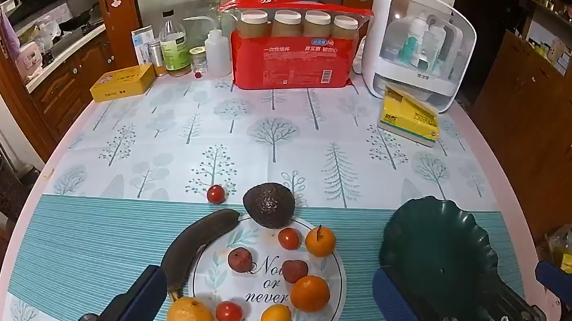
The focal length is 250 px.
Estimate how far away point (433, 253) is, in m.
0.312
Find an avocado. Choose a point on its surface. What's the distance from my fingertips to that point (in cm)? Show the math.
Where the fingertips would meet: at (266, 263), depth ≈ 13.1 cm
Avocado: at (269, 203), depth ≈ 31.2 cm
Forward = object depth − fingertip depth = 31.2 − 13.1 = 18.1 cm
Right of the fingertips ≈ 0.3 cm
Down from the fingertips ≈ -2.7 cm
Straight-line distance = √(forward² + right² + down²) = √(18.1² + 0.3² + (-2.7)²) = 18.3 cm
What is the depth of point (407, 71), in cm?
45.0
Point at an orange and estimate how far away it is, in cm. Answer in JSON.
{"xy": [310, 294], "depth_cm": 26.0}
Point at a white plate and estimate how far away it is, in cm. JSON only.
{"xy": [260, 288], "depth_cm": 30.0}
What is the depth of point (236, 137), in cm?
45.5
